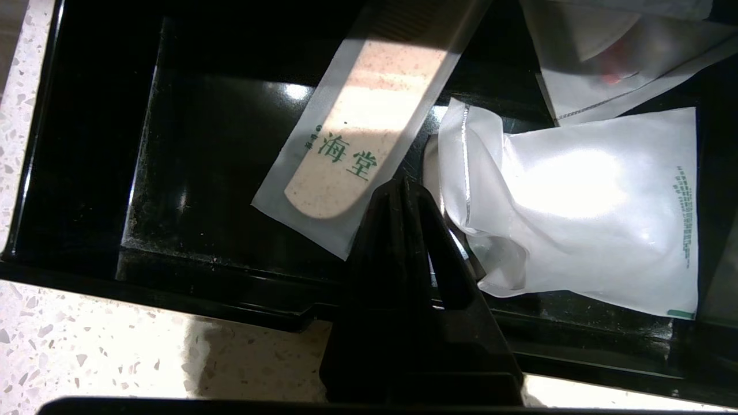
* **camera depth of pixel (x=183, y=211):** 14.6 cm
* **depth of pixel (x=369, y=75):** 14.0 cm
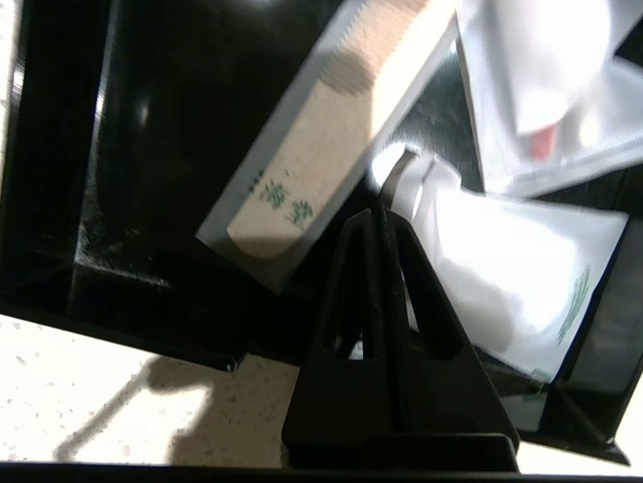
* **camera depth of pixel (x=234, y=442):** 18.8 cm
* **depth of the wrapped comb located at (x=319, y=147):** 15.4 cm
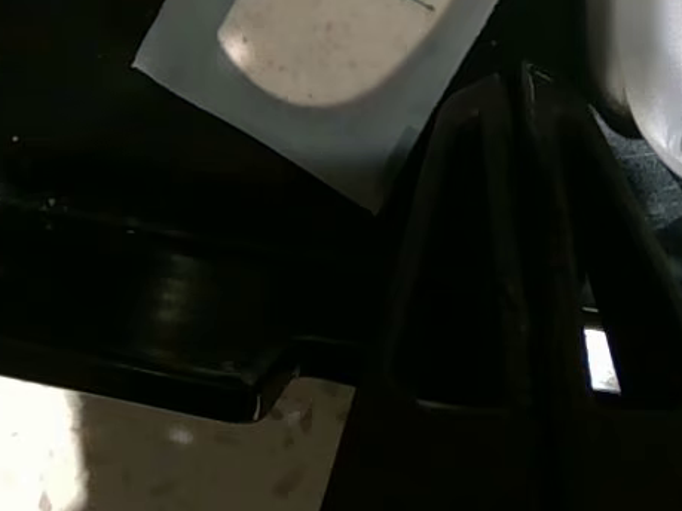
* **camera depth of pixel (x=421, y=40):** 11.9 cm
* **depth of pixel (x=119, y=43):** 13.4 cm
